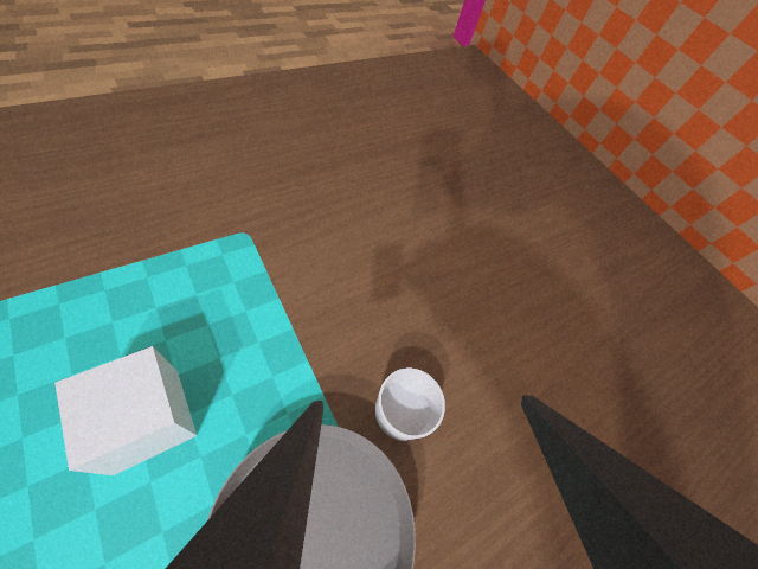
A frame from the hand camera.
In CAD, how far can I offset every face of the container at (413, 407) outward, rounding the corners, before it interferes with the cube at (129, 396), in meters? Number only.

0.13

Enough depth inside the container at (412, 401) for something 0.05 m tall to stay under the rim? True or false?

false

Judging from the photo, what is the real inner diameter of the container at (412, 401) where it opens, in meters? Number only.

0.05

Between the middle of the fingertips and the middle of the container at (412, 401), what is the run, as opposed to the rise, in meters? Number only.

0.05

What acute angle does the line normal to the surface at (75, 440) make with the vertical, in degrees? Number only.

0

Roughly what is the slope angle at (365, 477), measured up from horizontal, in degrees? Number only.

0

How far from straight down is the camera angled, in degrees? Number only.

32

